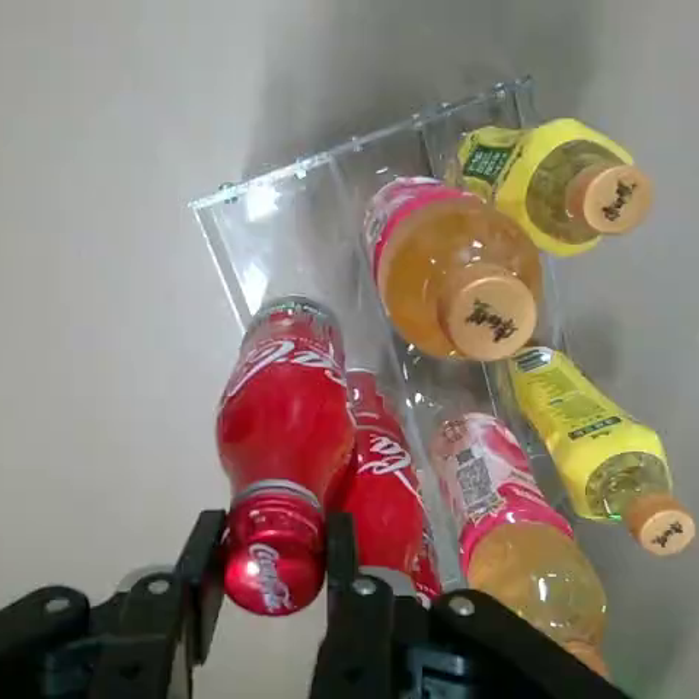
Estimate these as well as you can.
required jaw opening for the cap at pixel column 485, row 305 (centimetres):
3.2
